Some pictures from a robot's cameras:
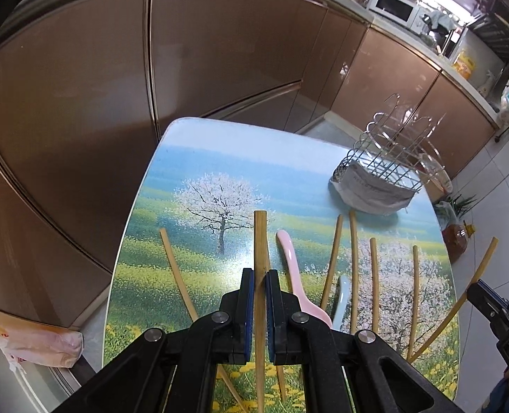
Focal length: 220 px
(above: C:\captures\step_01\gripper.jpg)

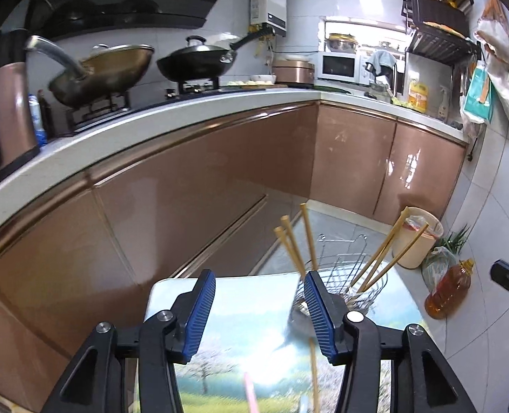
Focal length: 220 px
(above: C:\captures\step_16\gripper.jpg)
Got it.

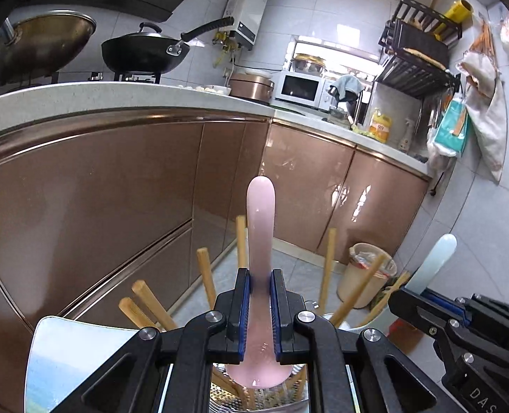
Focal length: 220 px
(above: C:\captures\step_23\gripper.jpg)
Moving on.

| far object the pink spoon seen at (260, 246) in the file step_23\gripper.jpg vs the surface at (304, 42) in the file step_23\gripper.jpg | The surface at (304, 42) in the file step_23\gripper.jpg. |
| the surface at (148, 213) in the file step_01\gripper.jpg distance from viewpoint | 260mm. |
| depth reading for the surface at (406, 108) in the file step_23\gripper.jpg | 1134mm. |
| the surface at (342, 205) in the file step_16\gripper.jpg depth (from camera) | 1320mm. |
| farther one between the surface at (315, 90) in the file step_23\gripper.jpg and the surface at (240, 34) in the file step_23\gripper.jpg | The surface at (315, 90) in the file step_23\gripper.jpg. |
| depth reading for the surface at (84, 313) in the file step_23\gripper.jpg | 302mm. |
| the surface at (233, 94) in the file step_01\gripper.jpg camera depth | 465mm. |
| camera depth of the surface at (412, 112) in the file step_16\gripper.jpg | 809mm. |
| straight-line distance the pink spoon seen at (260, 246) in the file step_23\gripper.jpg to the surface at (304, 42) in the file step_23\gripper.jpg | 1852mm. |
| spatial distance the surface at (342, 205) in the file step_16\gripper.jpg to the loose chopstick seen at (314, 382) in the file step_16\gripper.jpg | 1199mm. |
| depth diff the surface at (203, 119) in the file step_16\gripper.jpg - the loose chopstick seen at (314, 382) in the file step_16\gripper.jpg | 174mm. |
